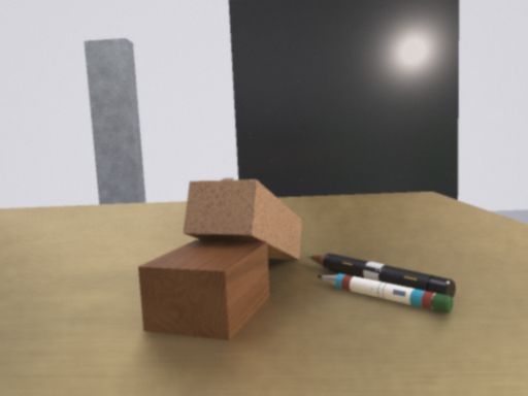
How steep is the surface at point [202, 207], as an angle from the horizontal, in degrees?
68
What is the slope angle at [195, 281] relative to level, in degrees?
90
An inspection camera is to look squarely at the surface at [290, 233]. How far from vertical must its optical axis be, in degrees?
90
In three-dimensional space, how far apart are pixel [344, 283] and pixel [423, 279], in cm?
5
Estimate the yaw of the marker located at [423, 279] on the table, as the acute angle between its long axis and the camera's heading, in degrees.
39
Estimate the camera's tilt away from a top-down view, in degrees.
83
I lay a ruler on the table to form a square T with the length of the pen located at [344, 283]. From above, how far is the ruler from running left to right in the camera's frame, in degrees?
46
